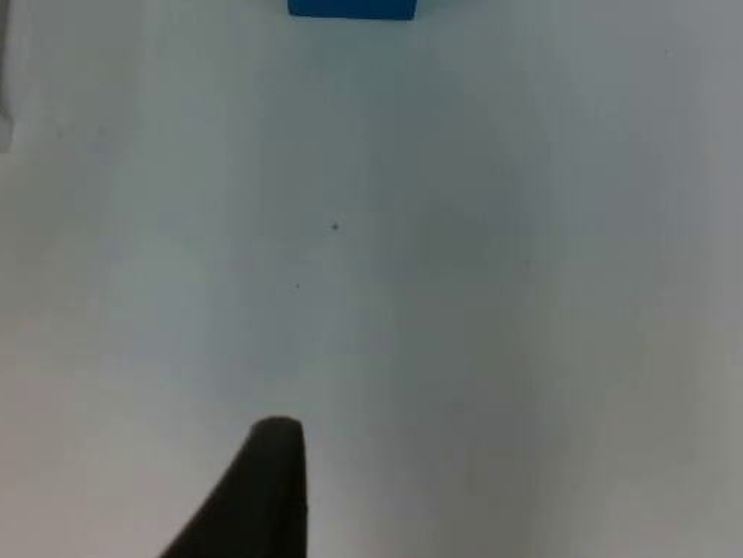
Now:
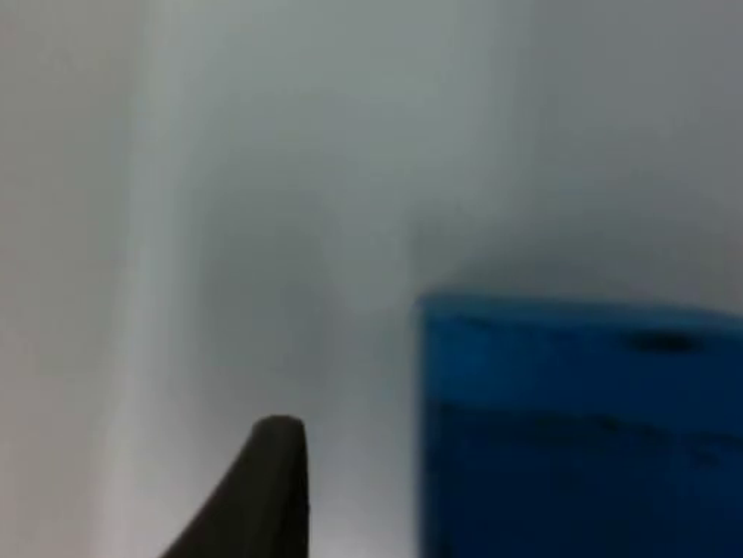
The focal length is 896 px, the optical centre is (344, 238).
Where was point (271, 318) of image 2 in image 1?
out of view
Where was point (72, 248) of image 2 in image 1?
out of view
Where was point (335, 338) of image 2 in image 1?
out of view
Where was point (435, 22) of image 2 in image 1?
out of view
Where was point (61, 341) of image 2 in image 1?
out of view
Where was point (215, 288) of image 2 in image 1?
out of view
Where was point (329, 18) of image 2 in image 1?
out of view
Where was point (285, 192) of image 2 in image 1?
out of view
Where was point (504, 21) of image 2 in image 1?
out of view
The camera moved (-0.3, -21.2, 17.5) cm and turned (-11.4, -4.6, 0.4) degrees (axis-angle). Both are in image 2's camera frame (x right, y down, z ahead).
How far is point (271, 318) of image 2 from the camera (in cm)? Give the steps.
Match in image 1: out of view, so can't triangulate
Depth by eye ≈ 16.7 cm
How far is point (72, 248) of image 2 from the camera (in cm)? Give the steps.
Match in image 1: out of view, so can't triangulate
Depth by eye ≈ 16.9 cm
